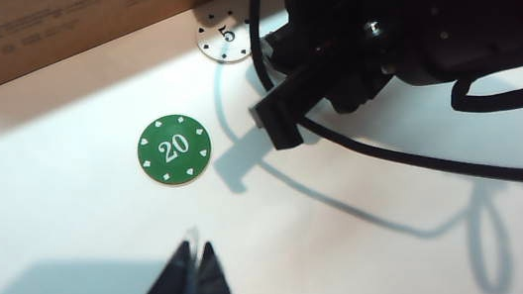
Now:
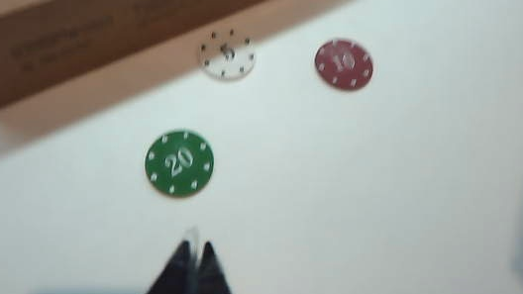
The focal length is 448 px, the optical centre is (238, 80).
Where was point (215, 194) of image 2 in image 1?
[213, 182]
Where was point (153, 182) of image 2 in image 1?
[146, 169]
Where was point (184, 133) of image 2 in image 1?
[179, 117]
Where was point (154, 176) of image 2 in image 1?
[147, 162]
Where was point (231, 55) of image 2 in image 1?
[231, 37]
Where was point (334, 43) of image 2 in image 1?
hidden
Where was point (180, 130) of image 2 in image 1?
[175, 114]
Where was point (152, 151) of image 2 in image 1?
[144, 137]
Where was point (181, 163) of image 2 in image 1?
[176, 149]
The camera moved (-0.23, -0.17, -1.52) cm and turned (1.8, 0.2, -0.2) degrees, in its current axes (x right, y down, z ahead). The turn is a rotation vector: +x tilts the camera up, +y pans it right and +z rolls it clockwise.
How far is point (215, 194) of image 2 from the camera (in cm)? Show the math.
Same point in image 1: (213, 182)
Lens distortion: small
With the camera's turn undone = (213, 182) rotated by (-1.8, -0.2, 0.2) degrees = (211, 197)
Shift in x = 211 - 215 = -4 px, too small to triangulate
Estimated depth ≈ 24.8 cm
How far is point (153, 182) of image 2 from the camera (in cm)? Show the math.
Same point in image 1: (146, 169)
Lens distortion: small
With the camera's turn undone = (146, 169) rotated by (-1.8, -0.2, 0.2) degrees = (143, 183)
Shift in x = 143 - 153 = -10 px
Pixels from centre = 143 - 238 = -95 px
Depth = (focal length · move right - pixels from centre · move ahead) / shift = (448 · (-0.23) - (-95) · (-1.52)) / (-10) = (-103.04 - 144.4) / (-10) = -247.44 / (-10) = 24.7 cm
